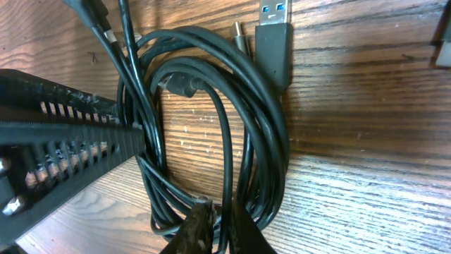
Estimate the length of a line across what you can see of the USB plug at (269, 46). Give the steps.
Real span ≈ 1.5 cm
Edges: (256, 46), (292, 47)
Span in the image = √((292 − 256)² + (47 − 46)²) = 36 px
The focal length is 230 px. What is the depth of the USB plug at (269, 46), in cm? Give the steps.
Distance = focal length × real span / span in the image = 230 × 1.5 / 36 = 9.6 cm
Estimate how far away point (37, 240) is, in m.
0.451
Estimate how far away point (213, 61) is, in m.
0.116
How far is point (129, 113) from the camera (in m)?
0.154
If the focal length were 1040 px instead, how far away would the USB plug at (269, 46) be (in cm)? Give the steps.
Distance = focal length × real span / span in the image = 1040 × 1.5 / 36 = 43.3 cm
